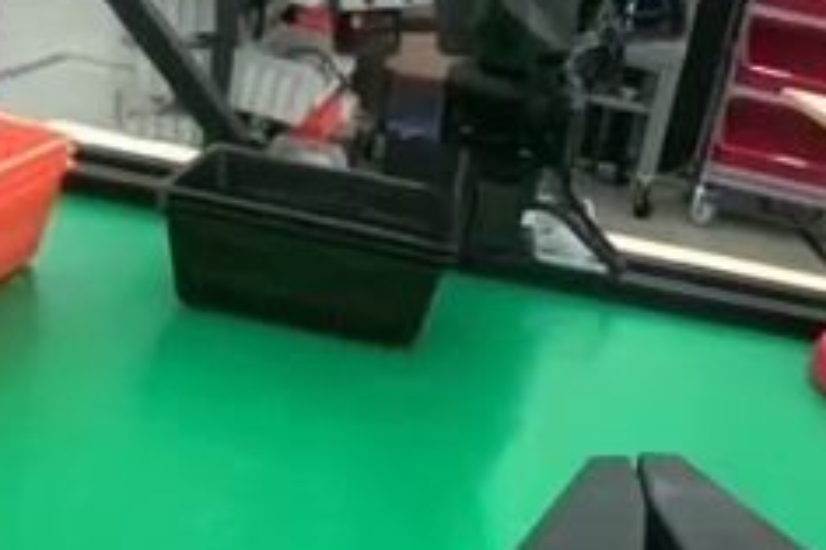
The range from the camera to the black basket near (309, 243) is 56.3 cm.
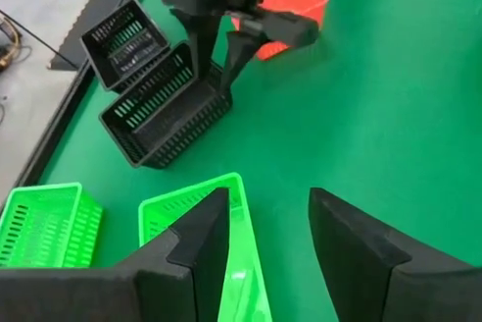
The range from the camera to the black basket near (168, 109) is 46.1 cm.
